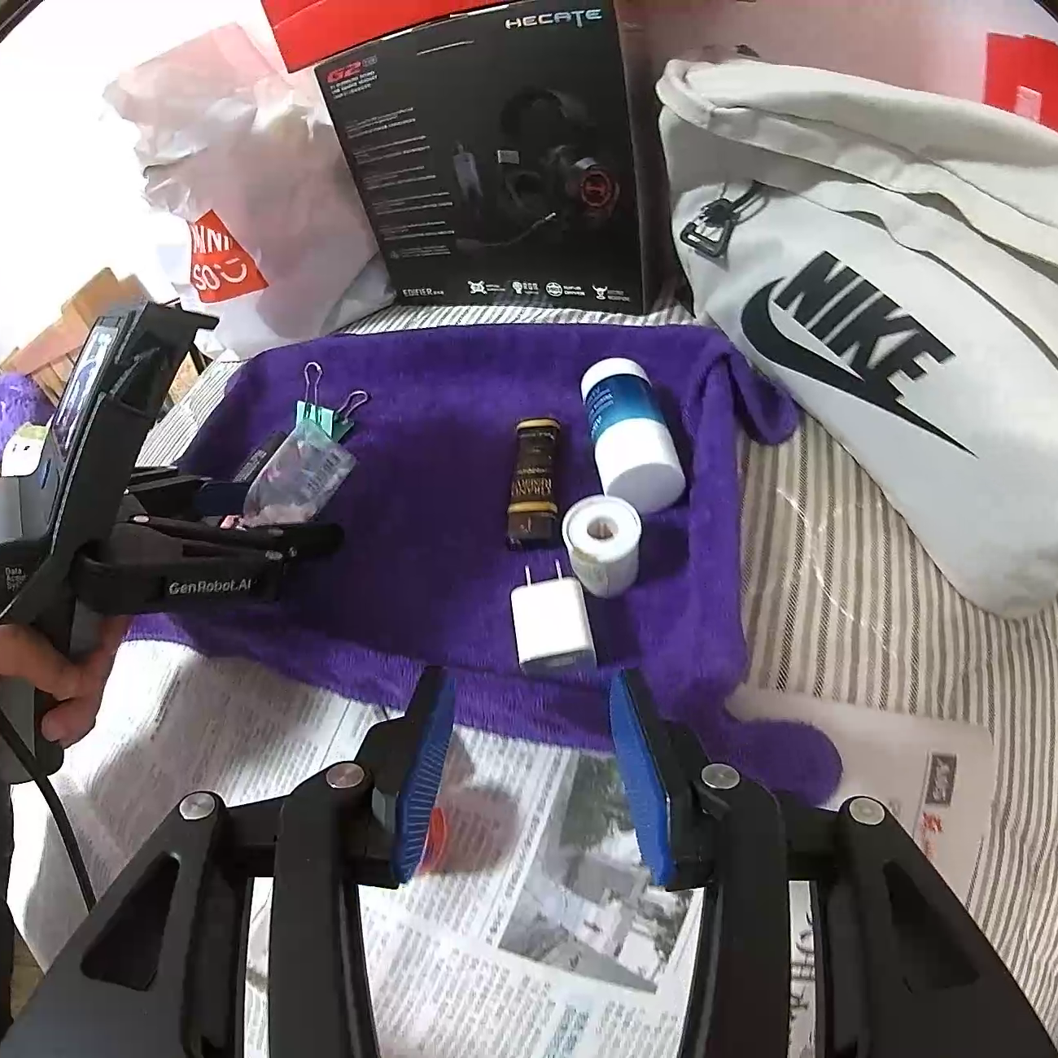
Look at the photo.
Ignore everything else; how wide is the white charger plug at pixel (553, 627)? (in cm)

2.6 centimetres

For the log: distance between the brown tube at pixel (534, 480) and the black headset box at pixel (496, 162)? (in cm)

21.8 centimetres

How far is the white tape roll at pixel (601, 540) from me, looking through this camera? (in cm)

19.5 centimetres

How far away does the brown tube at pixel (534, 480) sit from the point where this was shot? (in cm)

23.1 centimetres

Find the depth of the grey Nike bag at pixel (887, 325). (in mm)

153 millimetres

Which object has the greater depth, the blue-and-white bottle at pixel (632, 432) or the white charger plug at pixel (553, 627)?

The blue-and-white bottle

